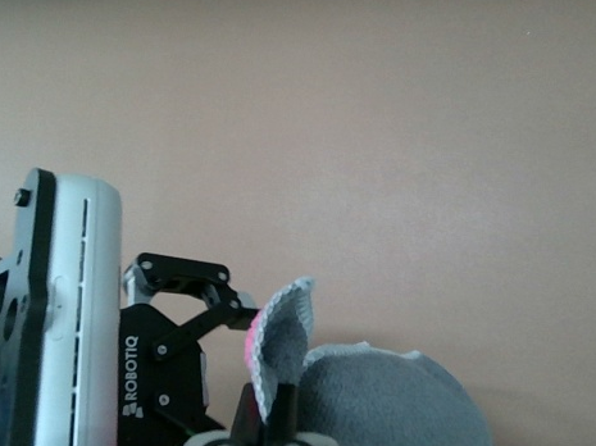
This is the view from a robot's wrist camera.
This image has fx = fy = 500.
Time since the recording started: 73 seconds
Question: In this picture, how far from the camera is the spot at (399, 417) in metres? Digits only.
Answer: 0.175

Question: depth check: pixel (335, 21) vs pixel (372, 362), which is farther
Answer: pixel (335, 21)

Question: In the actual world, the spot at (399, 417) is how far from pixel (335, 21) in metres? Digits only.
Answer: 0.450

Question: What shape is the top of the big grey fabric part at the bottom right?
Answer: Rounded, like a dome

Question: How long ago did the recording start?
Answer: The recording started 73 seconds ago.

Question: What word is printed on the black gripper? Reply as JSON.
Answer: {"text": "ROBOTIQ"}

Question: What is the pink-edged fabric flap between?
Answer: The pink-edged fabric flap is between the gripper's fingers.

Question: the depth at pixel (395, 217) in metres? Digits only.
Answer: 0.469

